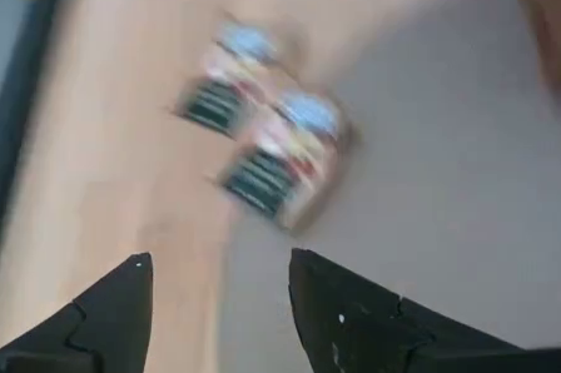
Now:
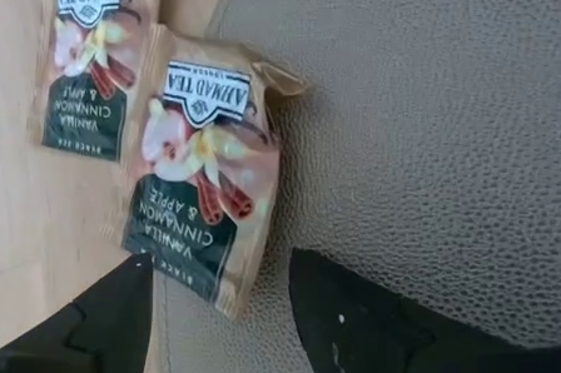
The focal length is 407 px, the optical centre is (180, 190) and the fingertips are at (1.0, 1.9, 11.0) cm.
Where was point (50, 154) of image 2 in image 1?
[186, 122]
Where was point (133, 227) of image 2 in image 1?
[235, 171]
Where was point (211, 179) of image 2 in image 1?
[296, 156]
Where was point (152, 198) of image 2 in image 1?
[253, 158]
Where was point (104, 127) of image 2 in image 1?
[232, 116]
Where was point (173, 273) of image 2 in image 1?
[254, 202]
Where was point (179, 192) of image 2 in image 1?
[273, 158]
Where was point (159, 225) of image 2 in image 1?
[253, 173]
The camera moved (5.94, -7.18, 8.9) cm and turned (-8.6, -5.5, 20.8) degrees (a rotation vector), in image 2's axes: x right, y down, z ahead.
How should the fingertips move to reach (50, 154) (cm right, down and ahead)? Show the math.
Same point in image 1: (186, 122)
Lens distortion: small
With the camera's turn undone = (186, 122) rotated by (8.6, 5.5, -20.8) degrees = (188, 53)
Disparity in x = 188 - 50 = 138 px
Pixels from centre = 188 - 180 = 8 px
Depth = (focal length × move right - pixels from centre × move ahead) / disparity = (407 × 5.94 - 8 × 8.9) / 138 = (2417.58 - 71.2) / 138 = 2346.38 / 138 = 17.0 cm
Right of the camera = (x - centre x) × depth / focal length = (50 - 180) × 17.0 / 407 = -5.4 cm
Down from the camera = (y - centre y) × depth / focal length = (154 - 190) × 17.0 / 407 = -1.5 cm
Offset = (right, down, depth) - fingertips = (-5.4, -1.5, 17.0) - (1.0, 1.9, 11.0) = (-6.4, -3.4, 6.0) cm
If I closed now, would that point be between the fingertips? no
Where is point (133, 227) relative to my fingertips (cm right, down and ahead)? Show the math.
Same point in image 1: (235, 171)
Lens distortion: small
With the camera's turn undone = (235, 171) rotated by (8.6, 5.5, -20.8) degrees = (254, 83)
Disparity in y = 83 - 227 = -144 px
Pixels from centre = 83 - 190 = -107 px
Depth = (focal length × move down - pixels from centre × move ahead) / disparity = (407 × (-7.18) - (-107) × 8.9) / (-144) = (-2922.26 - (-952.3)) / (-144) = -1969.96 / (-144) = 13.7 cm
Right of the camera = (x - centre x) × depth / focal length = (133 - 180) × 13.7 / 407 = -1.6 cm
Down from the camera = (y - centre y) × depth / focal length = (227 - 190) × 13.7 / 407 = 1.2 cm
Offset = (right, down, depth) - fingertips = (-1.6, 1.2, 13.7) - (1.0, 1.9, 11.0) = (-2.6, -0.7, 2.7) cm
If I closed now, would that point be between the fingertips? no
